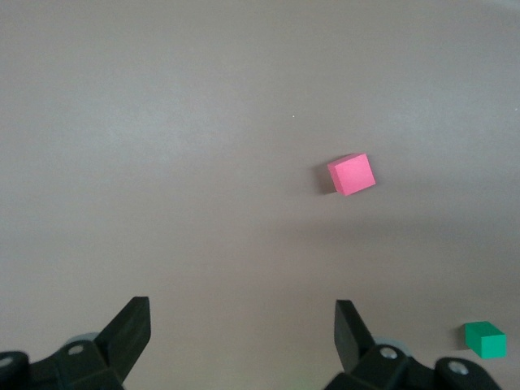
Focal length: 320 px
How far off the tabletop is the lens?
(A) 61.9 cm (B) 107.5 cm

A

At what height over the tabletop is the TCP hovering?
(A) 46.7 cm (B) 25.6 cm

A

